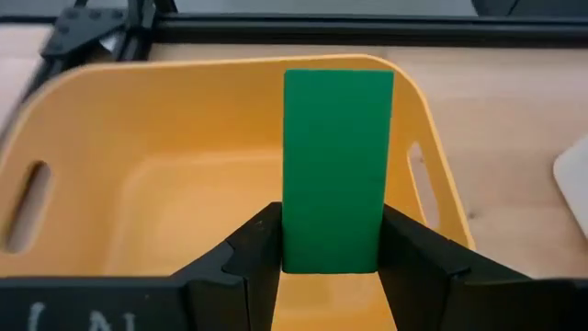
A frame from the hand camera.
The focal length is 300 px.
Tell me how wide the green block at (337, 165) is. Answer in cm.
Approx. 3.0 centimetres.

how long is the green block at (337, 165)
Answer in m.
Approx. 0.061 metres.

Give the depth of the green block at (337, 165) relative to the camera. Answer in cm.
Approx. 8.7 centimetres.

